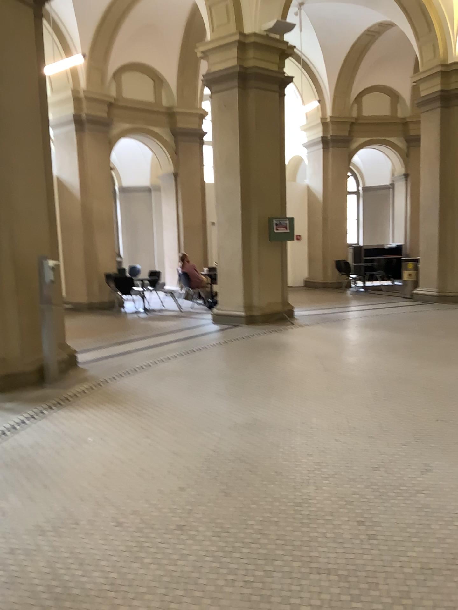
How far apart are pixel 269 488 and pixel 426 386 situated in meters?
2.40

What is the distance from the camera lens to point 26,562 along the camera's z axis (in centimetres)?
231

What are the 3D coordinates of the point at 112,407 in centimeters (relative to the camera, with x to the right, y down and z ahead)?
(-102, 90, 438)

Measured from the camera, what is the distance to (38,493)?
295cm

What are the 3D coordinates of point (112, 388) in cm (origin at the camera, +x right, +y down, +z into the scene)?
(-114, 82, 490)

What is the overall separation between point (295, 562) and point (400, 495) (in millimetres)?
844

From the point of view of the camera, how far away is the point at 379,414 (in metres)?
4.04

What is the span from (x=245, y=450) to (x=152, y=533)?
107 cm

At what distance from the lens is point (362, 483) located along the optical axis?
9.59 ft

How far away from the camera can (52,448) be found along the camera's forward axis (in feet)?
11.8

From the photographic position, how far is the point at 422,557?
2258 millimetres

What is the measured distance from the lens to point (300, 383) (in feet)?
16.1

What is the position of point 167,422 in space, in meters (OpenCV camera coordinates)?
(-0.50, 0.94, 4.02)

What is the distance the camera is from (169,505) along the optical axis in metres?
2.76

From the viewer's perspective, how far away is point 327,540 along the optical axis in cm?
239

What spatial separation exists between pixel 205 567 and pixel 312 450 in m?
1.37
